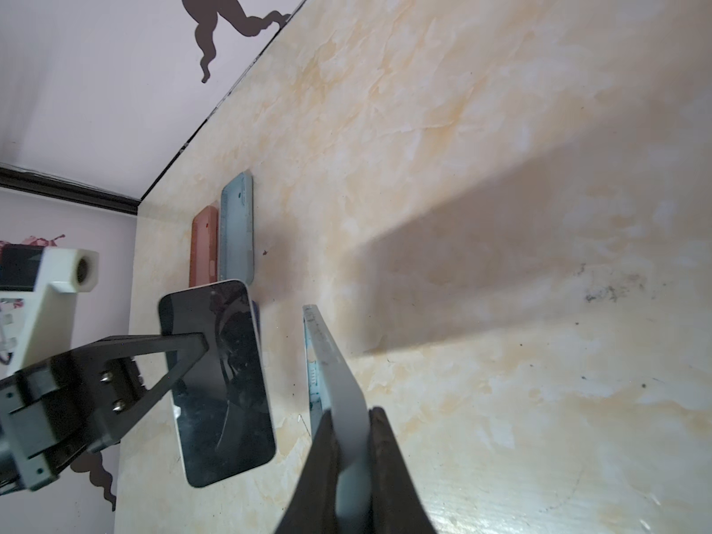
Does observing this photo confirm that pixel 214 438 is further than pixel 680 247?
Yes

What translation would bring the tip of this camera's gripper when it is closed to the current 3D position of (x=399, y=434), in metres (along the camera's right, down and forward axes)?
(0.034, 0.072, 0.134)

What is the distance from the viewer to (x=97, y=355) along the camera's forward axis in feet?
0.678

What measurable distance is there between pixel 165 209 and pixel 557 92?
0.688 m

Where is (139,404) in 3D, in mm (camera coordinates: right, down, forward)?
(-155, 92, 217)

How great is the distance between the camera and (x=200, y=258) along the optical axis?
0.481 metres

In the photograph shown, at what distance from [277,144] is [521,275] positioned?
1.053 feet

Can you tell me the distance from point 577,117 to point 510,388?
159 mm

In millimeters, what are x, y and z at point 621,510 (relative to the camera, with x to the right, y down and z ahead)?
(129, 111, 152)

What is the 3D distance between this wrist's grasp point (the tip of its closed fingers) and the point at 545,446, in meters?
0.142

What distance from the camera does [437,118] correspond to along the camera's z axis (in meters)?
0.238

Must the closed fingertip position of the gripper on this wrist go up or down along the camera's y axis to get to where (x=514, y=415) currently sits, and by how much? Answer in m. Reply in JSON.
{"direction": "down", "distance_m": 0.037}

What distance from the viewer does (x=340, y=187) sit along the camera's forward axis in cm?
30.0

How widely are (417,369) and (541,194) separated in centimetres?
14.0

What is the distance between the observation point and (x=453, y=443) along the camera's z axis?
8.09 inches

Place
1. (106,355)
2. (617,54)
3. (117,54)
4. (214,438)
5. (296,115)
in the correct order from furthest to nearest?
(117,54), (296,115), (214,438), (106,355), (617,54)

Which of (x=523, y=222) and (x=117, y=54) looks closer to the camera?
(x=523, y=222)

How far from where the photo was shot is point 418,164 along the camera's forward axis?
0.245m

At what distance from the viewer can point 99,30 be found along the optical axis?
1.385ft

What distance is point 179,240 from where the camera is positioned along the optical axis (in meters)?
0.555

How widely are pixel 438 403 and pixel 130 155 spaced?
0.781m

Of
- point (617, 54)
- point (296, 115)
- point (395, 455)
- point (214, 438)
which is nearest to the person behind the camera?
point (395, 455)

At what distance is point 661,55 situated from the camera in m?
0.156

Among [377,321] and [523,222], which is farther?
[377,321]

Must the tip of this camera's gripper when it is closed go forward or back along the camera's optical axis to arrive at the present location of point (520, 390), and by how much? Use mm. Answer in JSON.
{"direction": "forward", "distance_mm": 87}

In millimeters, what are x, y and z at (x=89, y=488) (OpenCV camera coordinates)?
(-550, 428, 632)

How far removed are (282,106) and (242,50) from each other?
0.180 meters
